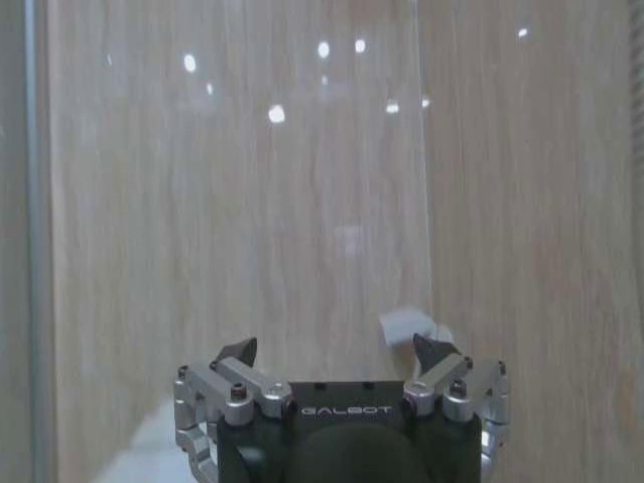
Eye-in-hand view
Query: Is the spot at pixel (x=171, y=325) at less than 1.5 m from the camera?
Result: Yes
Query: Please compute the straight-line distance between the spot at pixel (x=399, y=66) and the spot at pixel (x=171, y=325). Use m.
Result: 0.591 m
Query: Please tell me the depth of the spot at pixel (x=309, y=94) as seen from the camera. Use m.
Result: 0.645 m
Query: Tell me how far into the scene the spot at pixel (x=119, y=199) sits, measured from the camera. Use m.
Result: 0.646 m
